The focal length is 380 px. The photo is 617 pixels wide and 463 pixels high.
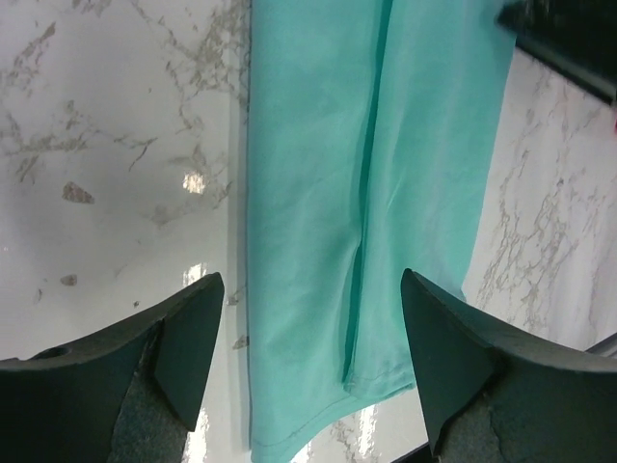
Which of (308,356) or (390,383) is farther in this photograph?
(390,383)

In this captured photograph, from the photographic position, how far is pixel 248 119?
171mm

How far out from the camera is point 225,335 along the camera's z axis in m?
0.190

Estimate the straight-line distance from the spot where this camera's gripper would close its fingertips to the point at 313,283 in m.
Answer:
0.053

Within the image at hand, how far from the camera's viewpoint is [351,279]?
222 millimetres

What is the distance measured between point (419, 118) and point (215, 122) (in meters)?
0.118

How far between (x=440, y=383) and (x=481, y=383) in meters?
0.027

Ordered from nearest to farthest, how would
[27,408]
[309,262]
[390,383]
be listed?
[27,408] < [309,262] < [390,383]

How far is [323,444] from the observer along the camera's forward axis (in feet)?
0.820

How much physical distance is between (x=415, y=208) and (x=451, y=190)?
4.4cm

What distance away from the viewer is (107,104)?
140 mm

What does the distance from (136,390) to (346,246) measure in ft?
0.479

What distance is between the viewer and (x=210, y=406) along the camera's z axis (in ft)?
0.635

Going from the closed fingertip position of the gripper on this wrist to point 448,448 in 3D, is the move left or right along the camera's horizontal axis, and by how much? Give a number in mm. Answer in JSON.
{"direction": "right", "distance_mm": 37}

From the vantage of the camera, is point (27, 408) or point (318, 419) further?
point (318, 419)

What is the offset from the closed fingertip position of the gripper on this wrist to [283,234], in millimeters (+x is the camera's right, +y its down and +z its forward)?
(-13, -18, 36)

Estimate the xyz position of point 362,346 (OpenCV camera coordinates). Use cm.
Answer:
(2.9, 6.8, 22.6)

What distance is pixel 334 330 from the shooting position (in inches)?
8.53

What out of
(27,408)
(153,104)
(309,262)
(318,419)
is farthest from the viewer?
(318,419)

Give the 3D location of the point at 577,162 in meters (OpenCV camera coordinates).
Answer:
(0.265, -0.071, 0.375)

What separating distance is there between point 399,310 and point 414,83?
0.138m

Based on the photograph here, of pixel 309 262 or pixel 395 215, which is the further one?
pixel 395 215

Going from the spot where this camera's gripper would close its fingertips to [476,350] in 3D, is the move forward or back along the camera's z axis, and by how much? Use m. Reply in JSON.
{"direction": "back", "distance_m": 0.070}

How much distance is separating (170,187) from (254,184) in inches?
1.42

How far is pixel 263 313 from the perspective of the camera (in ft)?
0.614

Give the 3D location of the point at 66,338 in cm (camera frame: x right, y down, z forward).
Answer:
(-9.9, 4.2, 14.9)

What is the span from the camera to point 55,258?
0.141m
